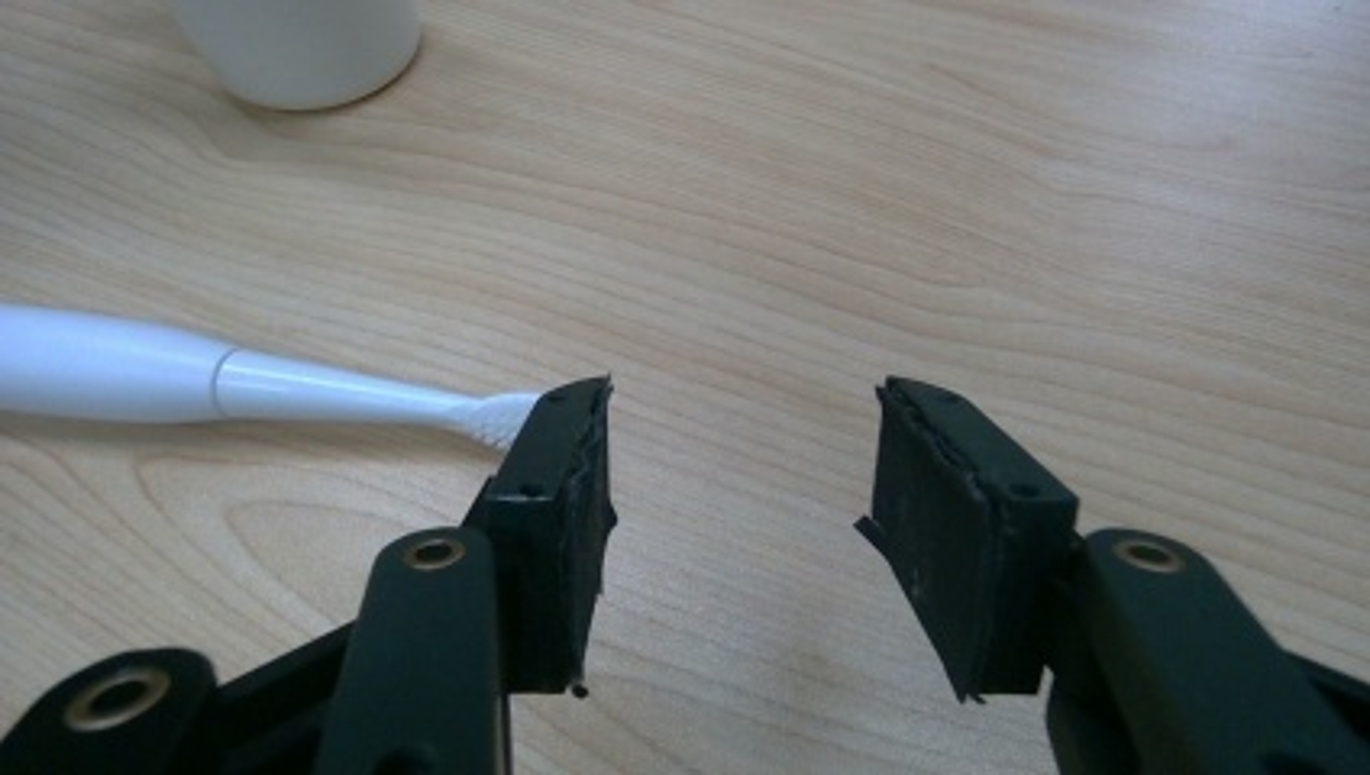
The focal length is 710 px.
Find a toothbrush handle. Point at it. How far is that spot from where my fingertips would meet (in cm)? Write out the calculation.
Where the fingertips would meet: at (739, 428), depth ≈ 11.2 cm
Toothbrush handle: at (92, 366), depth ≈ 15.0 cm
Forward = object depth − fingertip depth = 15.0 − 11.2 = 3.8 cm
Right of the fingertips ≈ -13.6 cm
Down from the fingertips ≈ -1.1 cm
Total distance = √(forward² + right² + down²) = √(3.8² + (-13.6)² + (-1.1)²) = 14.2 cm
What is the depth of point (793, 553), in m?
0.149
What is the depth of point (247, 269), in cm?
19.3
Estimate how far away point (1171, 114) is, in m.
0.227
